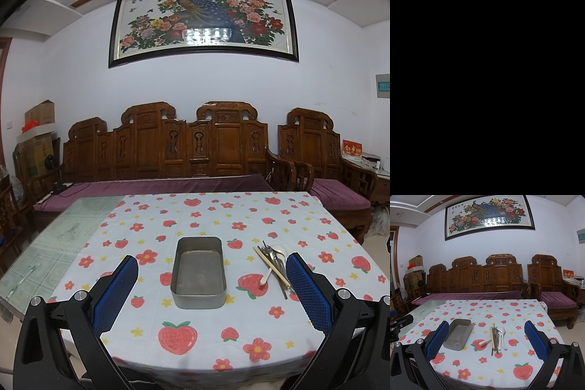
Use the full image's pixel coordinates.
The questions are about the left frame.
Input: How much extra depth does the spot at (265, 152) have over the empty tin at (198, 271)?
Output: 101.5 cm
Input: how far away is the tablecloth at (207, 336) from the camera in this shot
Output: 29.1 cm
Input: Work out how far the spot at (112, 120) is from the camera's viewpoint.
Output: 156.9 cm
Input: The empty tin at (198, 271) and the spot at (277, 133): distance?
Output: 146.4 cm
